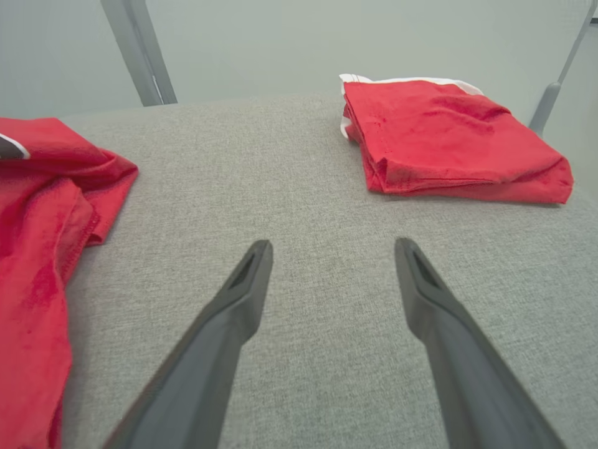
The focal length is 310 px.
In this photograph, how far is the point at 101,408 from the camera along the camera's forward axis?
0.147m

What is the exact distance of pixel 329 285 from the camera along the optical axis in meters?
0.184

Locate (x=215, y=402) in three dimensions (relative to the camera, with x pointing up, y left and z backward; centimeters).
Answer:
(-4.0, 1.9, -6.9)

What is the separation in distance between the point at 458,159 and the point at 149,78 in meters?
0.608

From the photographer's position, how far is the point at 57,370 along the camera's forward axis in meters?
0.146

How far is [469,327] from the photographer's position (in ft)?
0.230

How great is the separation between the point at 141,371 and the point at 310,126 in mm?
252

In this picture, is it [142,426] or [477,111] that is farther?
[477,111]

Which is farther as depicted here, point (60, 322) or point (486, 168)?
point (486, 168)

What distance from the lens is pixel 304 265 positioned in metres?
0.193

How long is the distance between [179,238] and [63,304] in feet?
0.234

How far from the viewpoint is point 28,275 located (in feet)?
0.571

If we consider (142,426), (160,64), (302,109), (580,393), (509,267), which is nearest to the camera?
(142,426)

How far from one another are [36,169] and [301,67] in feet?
1.800

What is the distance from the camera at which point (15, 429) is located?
131 millimetres

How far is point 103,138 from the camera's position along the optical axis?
1.028 ft

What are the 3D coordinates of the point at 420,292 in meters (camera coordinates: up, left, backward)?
(-0.019, -0.034, -0.083)

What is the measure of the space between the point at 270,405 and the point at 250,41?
630 mm

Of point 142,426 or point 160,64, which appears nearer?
point 142,426

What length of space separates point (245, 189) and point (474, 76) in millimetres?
734

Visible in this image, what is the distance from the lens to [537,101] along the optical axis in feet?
2.550

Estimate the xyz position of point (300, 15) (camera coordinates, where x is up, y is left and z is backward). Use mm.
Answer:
(394, -3, -568)

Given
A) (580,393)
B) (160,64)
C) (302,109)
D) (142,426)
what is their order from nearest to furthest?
1. (142,426)
2. (580,393)
3. (302,109)
4. (160,64)
